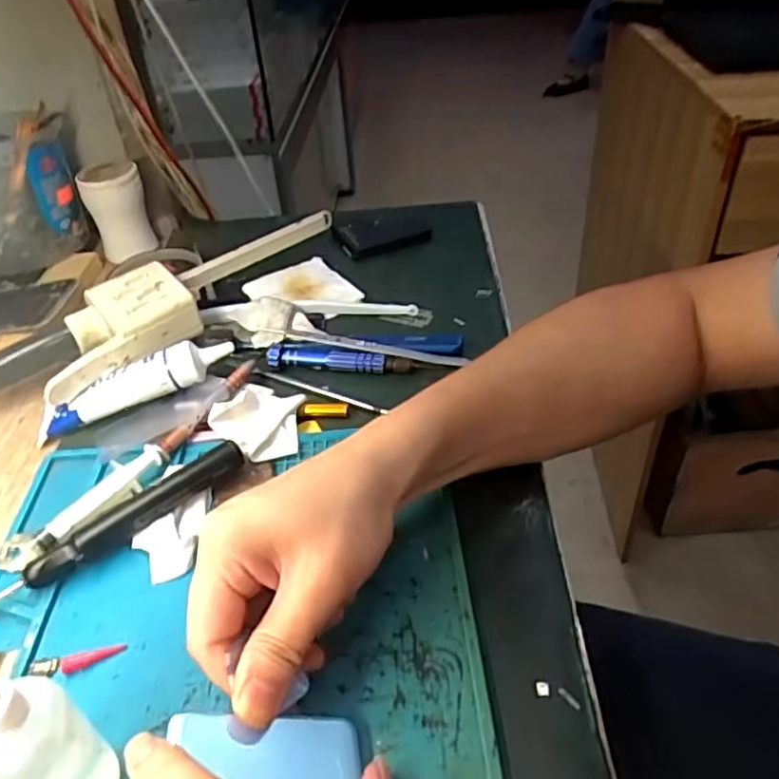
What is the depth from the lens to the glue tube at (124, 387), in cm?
43.5
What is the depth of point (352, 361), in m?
0.45
